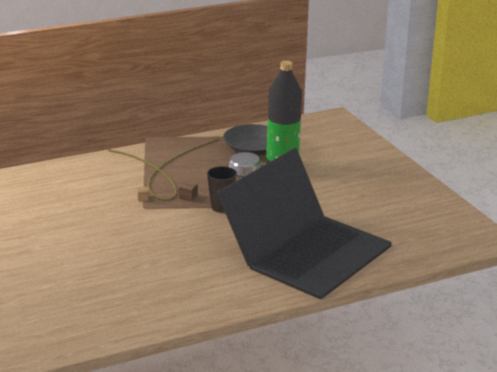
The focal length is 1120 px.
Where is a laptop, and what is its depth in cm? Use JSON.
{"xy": [294, 229], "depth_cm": 270.1}
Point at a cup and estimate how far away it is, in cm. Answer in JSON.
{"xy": [219, 182], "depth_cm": 275.9}
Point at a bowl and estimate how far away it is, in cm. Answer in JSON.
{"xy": [248, 139], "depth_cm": 317.4}
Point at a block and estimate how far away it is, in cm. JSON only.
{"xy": [188, 191], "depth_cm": 284.6}
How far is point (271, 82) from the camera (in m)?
3.582
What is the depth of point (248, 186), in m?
2.618
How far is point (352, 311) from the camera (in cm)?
379.9
